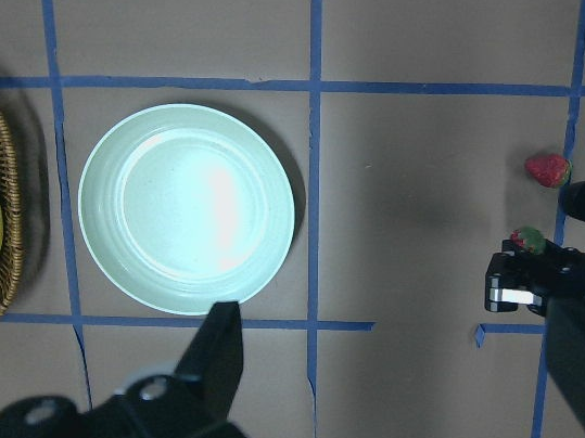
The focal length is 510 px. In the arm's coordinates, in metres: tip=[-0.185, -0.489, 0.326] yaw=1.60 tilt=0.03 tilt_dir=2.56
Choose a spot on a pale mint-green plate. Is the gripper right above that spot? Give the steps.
Pale mint-green plate: pixel (187, 205)
Going straight down, the gripper lands at: (369, 172)
Gap right in the image ≈ -0.174 m
Gap up in the image ≈ -0.029 m
Image right, in the arm's axes = (cos(yaw), sin(yaw)) = (cos(1.60), sin(1.60)) = (-0.029, 1.000)
Image up, in the arm's axes = (-sin(yaw), cos(yaw)) = (-1.000, -0.029)
Move = gap right · image right + gap up · image up = -0.174 · (-0.029, 1.000) + (-0.029) · (-1.000, -0.029) = (0.034, -0.173) m
Target = tip + move = (-0.185, -0.489) + (0.034, -0.173) = (-0.151, -0.662) m
Length of the move = √(0.034² + (-0.173)²) = 0.176 m
Lined up (within 0.02 m)? 0.176 ≥ 0.02, so no
